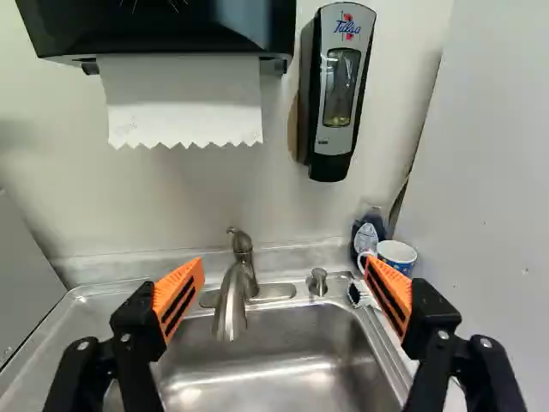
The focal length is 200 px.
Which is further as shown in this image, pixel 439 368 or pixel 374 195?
pixel 374 195

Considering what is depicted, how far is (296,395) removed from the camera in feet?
1.73

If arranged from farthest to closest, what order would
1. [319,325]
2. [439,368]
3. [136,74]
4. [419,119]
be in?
1. [319,325]
2. [419,119]
3. [136,74]
4. [439,368]

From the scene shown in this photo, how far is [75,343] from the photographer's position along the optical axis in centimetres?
10.0

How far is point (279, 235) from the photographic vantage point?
613mm

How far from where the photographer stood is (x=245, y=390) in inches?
21.10

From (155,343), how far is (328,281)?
21.53 inches

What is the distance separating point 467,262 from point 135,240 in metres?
0.77

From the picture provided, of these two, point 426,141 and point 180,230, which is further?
point 180,230

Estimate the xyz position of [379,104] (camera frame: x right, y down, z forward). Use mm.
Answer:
(223, -254, 470)

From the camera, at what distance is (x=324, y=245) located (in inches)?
24.43

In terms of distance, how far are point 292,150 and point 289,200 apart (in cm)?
13.3

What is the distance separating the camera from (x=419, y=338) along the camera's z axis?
111 millimetres

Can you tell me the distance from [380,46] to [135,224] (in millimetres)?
708

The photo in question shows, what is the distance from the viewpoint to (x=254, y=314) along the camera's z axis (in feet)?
1.73

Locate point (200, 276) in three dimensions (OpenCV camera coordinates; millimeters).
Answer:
(-73, 56, 182)

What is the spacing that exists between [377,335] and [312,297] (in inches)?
6.65

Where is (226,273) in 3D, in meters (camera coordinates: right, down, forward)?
(-0.097, 0.103, 0.356)

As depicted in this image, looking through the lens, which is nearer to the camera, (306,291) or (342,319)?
(342,319)

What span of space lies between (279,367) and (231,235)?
1.288 ft

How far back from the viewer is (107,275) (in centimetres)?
56.5

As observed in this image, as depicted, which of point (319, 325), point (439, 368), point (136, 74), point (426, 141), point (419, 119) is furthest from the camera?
point (319, 325)

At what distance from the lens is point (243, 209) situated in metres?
0.56
